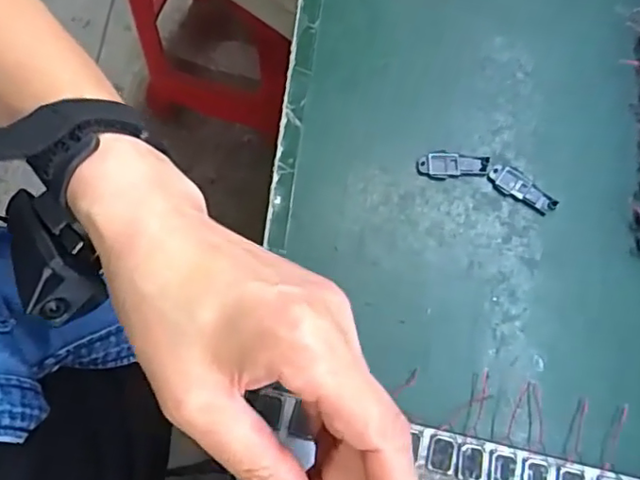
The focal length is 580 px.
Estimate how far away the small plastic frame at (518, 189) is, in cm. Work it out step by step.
Endpoints: (493, 166), (552, 210)
Actual span ≈ 4.2 cm
Span in the image = √((552 - 493)² + (210 - 166)²) = 74 px
Distance from the camera = focal length × actual span / span in the image = 580 × 4.2 / 74 = 32.9 cm
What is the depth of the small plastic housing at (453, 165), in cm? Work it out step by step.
Endpoints: (416, 165), (489, 165)
Actual span ≈ 4.2 cm
Span in the image = 489 - 416 = 73 px
Distance from the camera = focal length × actual span / span in the image = 580 × 4.2 / 73 = 33.4 cm
